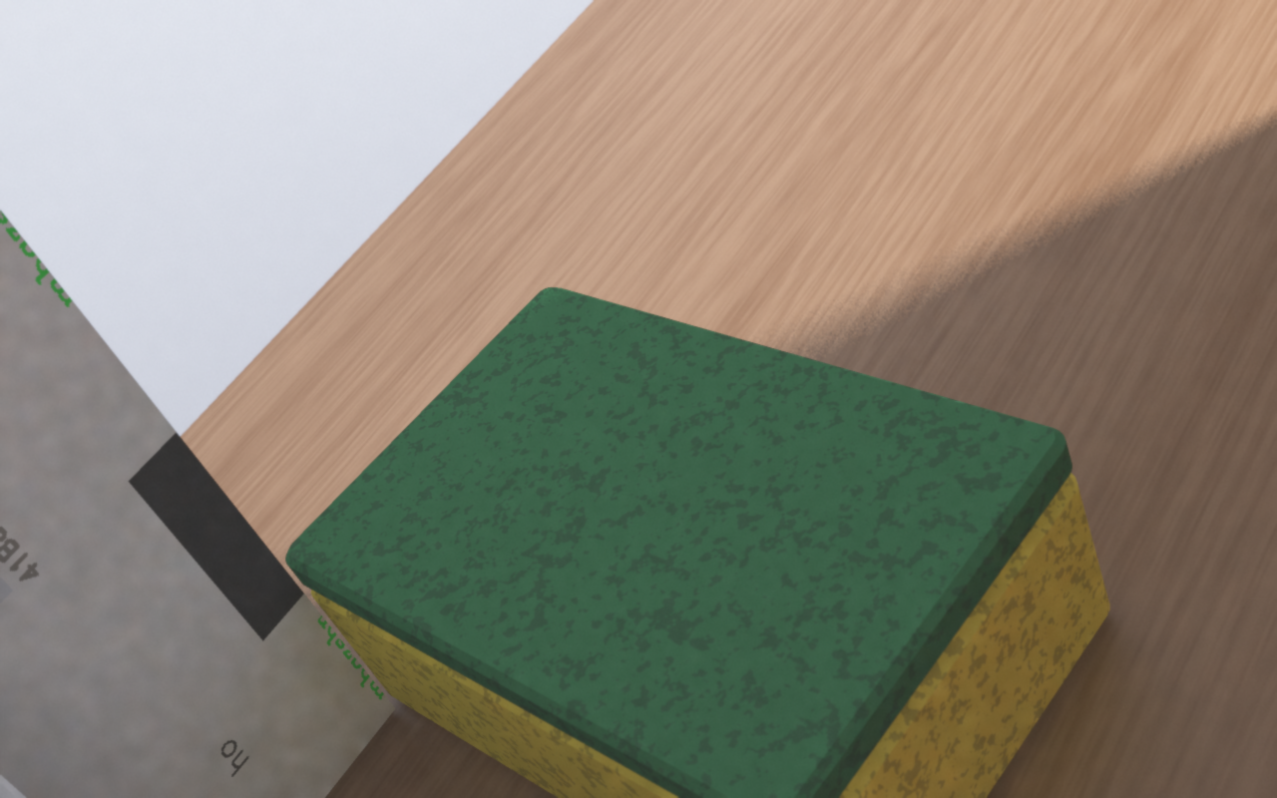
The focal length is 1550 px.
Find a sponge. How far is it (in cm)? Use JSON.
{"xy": [710, 568], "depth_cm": 17.5}
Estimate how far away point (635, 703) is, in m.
0.165
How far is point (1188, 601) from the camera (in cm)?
18.8
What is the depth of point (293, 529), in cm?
26.1
